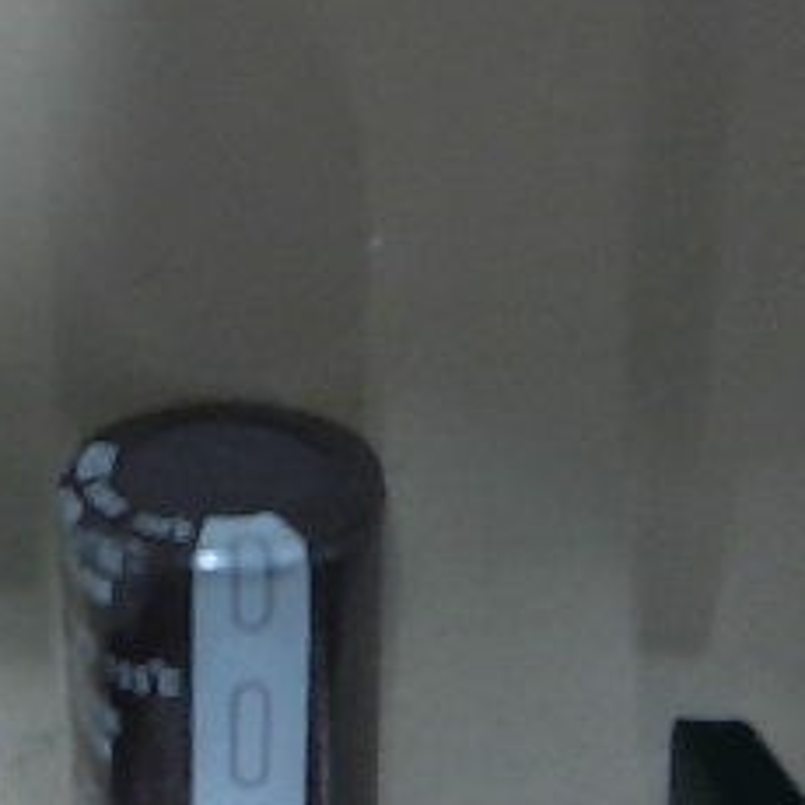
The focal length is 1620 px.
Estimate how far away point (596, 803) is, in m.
0.17
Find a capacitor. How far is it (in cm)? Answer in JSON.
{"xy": [225, 523], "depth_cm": 13.6}
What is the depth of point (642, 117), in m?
0.15
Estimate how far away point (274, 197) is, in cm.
15.3
